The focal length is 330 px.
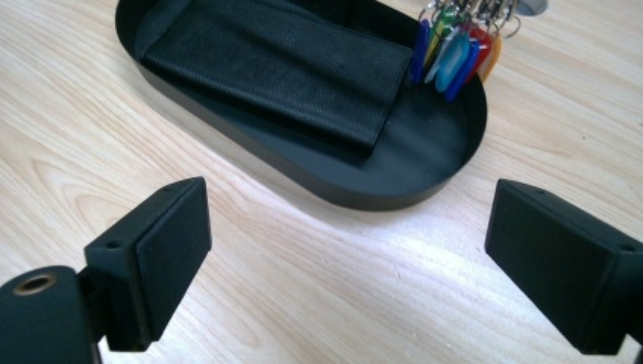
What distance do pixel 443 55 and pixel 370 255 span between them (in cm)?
14.8

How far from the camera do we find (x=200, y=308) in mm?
194

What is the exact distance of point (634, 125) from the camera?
263 mm

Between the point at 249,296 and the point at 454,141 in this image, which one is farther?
the point at 454,141

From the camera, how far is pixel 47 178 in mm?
224

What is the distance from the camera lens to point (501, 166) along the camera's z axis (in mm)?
242

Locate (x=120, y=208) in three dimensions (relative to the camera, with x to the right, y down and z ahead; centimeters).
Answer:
(-13.2, 1.8, 21.7)

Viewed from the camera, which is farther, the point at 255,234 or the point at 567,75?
the point at 567,75

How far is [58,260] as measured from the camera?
202 mm

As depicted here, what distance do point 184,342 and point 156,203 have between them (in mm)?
143

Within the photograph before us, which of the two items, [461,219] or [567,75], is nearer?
[461,219]

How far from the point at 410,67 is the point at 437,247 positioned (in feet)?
0.460

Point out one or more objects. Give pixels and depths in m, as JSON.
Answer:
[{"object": "black leather wallet", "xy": [276, 65], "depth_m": 0.246}]

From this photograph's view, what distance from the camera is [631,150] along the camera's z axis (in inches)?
9.93

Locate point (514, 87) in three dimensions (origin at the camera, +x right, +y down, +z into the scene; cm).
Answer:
(16.2, -7.9, 27.4)

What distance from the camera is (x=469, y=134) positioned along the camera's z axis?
24.6cm

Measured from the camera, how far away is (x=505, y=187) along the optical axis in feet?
0.290

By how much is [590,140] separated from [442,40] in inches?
5.75
